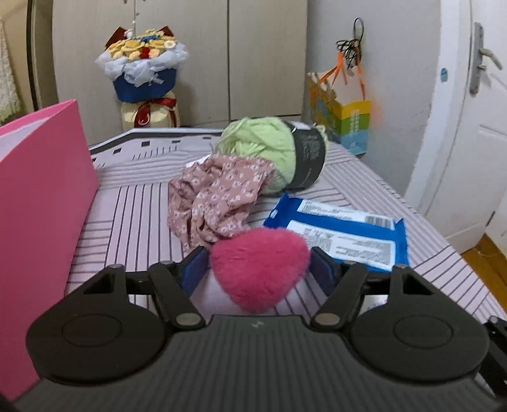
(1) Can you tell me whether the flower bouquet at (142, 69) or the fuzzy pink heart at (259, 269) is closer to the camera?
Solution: fuzzy pink heart
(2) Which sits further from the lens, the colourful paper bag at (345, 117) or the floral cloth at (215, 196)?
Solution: colourful paper bag
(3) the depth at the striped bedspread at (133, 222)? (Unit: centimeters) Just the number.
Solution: 21.4
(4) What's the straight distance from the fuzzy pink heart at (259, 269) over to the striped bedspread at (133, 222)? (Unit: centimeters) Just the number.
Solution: 14.4
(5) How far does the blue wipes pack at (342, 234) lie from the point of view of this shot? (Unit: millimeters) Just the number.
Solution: 183
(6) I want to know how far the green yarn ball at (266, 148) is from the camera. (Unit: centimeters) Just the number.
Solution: 21.3
